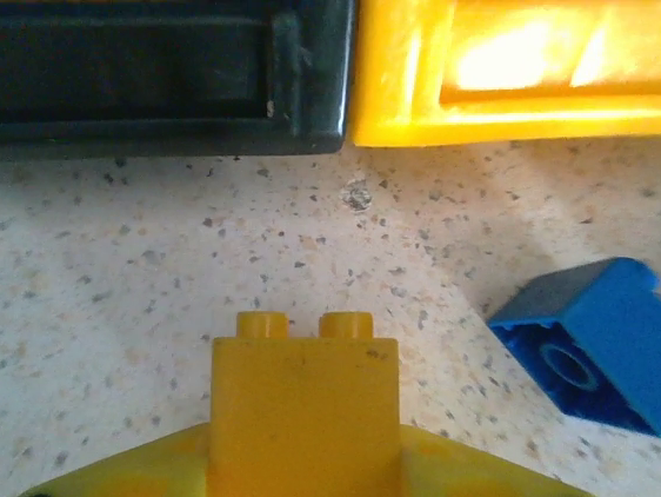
Query: Could you check whether the gripper is right or left of the black container at (133, 72) in this image?
(a) left (b) right
Result: b
Query: Sideways direction to move the gripper away from the yellow container at (509, 72)?
(a) right (b) left
Result: b
Query: To get to the yellow lego at (306, 430) in this view, which way must the black container at (133, 72) slide, left or right?
(a) left (b) right
Result: b
Query: The yellow lego at (306, 430) is the goal: which vertical direction on screen gets the black container at (133, 72) there?
(a) up (b) down
Result: b
Query: To place the yellow lego at (306, 430) at the yellow container at (509, 72), would a person move it down or up in the picture?
(a) up (b) down
Result: a
